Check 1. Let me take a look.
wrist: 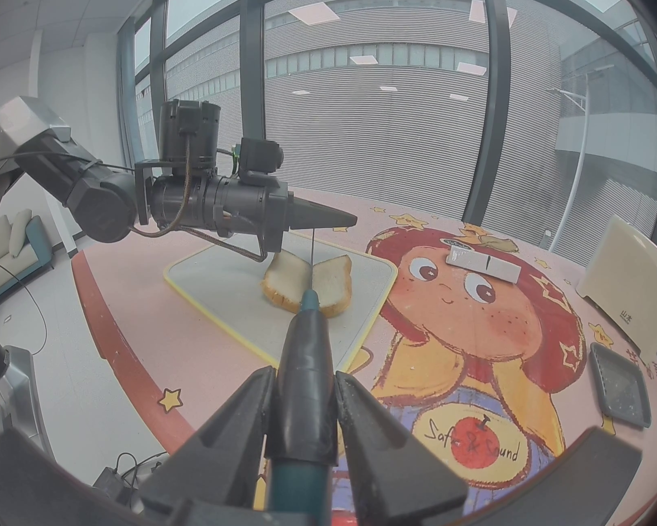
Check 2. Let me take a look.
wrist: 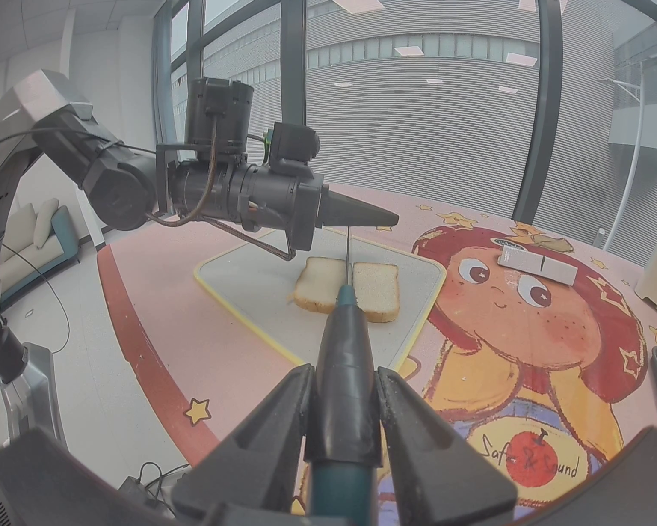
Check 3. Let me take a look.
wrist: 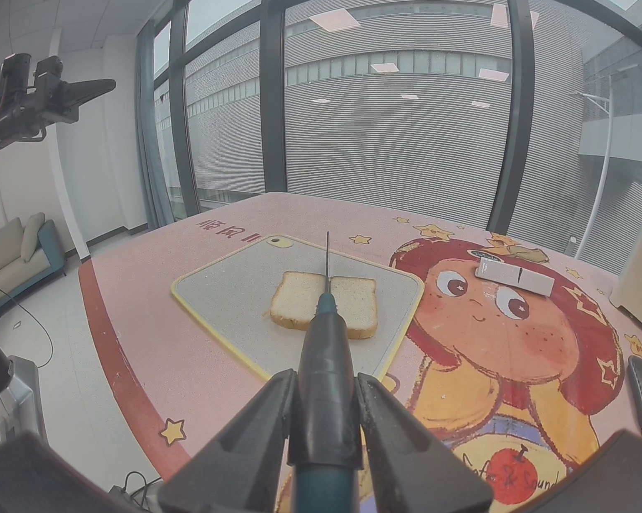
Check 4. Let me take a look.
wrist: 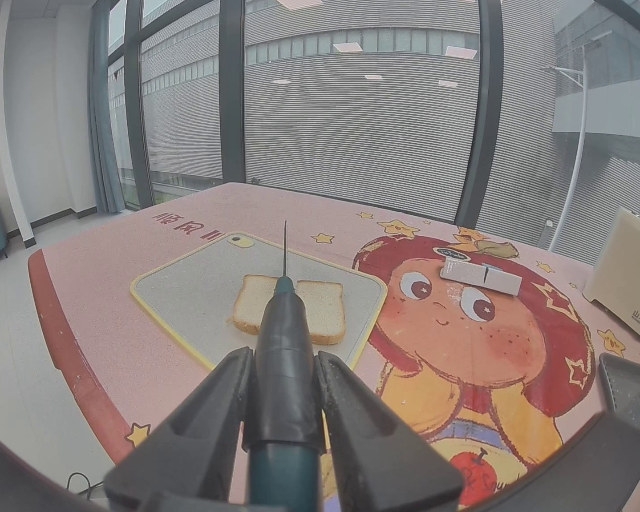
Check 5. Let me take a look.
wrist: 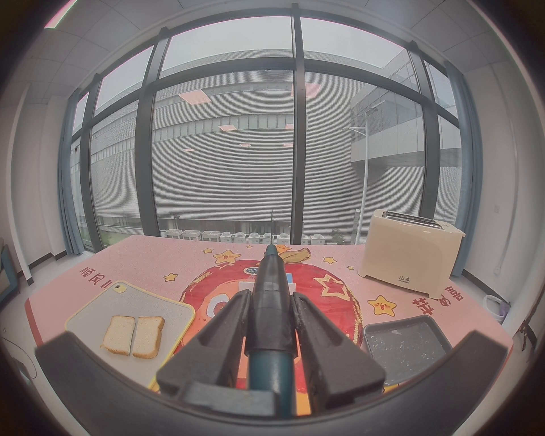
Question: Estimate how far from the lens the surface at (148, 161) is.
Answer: 1151 mm

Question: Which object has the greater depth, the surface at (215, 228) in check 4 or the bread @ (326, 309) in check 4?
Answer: the surface at (215, 228) in check 4

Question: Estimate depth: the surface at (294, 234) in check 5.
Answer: 1155 mm

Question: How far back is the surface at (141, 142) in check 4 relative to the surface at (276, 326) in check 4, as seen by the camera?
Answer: 1692 mm

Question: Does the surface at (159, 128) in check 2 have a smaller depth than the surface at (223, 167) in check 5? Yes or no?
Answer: no

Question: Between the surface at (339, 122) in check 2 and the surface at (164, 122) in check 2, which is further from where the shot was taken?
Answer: the surface at (164, 122) in check 2

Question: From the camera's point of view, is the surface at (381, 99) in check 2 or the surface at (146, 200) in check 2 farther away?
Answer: the surface at (381, 99) in check 2

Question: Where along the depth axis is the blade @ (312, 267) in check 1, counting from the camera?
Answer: 249 mm

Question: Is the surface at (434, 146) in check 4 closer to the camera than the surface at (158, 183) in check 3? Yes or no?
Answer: yes

